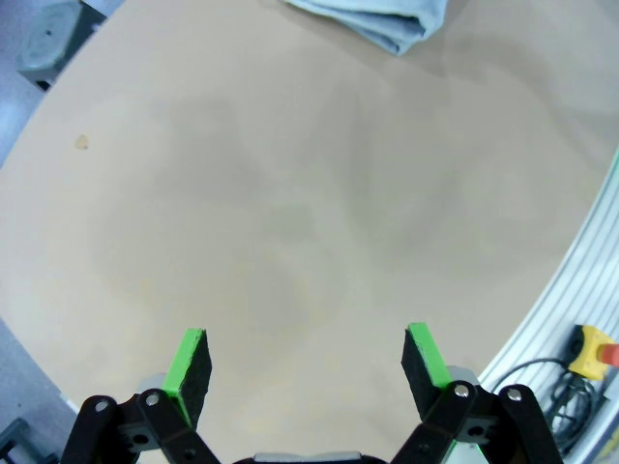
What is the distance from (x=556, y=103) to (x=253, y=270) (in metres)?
0.398

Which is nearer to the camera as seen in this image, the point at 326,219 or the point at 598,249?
the point at 326,219

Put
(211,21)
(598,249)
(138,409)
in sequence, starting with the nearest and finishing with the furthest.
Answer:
(138,409)
(211,21)
(598,249)

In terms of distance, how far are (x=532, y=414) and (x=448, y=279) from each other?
25.9 centimetres

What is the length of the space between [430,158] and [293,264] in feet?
0.554

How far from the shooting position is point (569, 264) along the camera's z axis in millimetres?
467

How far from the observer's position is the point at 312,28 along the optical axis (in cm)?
31.9

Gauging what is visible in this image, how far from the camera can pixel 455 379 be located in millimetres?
101

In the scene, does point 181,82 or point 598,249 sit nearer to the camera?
point 181,82

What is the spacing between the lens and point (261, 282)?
32.4 centimetres

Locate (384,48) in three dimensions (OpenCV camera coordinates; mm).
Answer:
(79, -196, 321)

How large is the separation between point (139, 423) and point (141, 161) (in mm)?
292

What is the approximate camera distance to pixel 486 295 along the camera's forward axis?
1.073ft

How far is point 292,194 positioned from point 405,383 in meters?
0.219

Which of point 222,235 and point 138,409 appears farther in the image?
point 222,235

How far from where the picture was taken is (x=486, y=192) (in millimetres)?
325

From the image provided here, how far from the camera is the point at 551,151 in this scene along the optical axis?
0.325 metres

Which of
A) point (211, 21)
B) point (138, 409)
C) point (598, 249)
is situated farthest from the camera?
point (598, 249)

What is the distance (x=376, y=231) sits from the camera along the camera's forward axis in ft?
1.064

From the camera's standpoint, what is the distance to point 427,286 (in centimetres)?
32.6

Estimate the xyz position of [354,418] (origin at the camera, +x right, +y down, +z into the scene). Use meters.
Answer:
(0.048, 0.186, 0.328)

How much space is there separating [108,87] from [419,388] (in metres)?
0.396

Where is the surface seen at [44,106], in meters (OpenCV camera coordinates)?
(-0.319, -0.159, 0.317)
